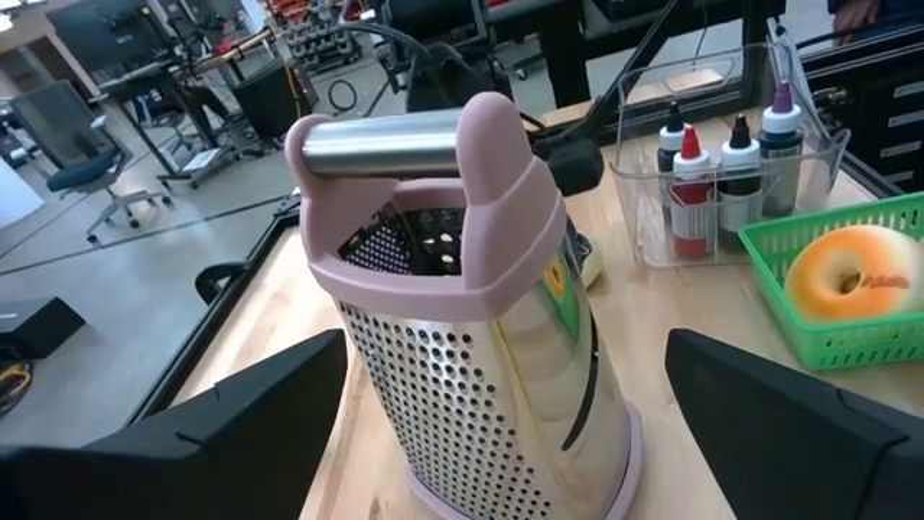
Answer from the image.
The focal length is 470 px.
How big is the gap between the gripper tips and the small bottle at (781, 136)? 16.1 inches.
How big is the gap between the gripper tips and the green basket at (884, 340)? 11.8 inches.
How big is the gap between the gripper tips and the orange-glazed doughnut? 12.5 inches.
